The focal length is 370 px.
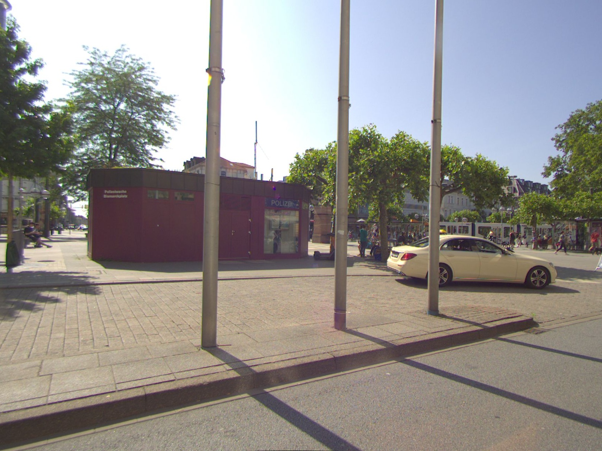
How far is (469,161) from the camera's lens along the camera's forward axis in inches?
669

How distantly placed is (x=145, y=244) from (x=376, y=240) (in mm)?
11331

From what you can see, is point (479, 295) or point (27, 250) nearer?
point (479, 295)

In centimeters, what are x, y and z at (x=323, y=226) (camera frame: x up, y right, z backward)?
(-7, 187, -3164)

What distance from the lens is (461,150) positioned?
55.8 ft

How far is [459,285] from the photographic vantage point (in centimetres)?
1026

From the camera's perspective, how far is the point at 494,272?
35.4 ft

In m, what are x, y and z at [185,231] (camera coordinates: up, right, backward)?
(-0.23, -4.47, -14.24)

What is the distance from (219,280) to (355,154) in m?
10.5

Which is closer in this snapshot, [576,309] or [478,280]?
[576,309]

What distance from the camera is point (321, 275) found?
36.7 feet

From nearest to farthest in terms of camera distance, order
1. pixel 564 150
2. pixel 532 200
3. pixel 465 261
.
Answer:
pixel 465 261 → pixel 532 200 → pixel 564 150

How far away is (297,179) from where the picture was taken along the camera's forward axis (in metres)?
19.9

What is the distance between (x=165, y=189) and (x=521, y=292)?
11.8m

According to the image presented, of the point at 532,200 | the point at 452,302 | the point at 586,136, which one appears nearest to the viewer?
the point at 452,302

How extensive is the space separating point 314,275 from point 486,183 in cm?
1133

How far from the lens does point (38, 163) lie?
11.2 meters

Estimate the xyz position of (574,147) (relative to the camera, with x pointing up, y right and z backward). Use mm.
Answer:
(7921, 29001, -39769)

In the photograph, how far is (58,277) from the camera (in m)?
8.68

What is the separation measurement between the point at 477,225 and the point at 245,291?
5877cm

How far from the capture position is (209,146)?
4.26m

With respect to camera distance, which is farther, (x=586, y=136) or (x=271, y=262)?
(x=586, y=136)

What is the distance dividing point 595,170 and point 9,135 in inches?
1766
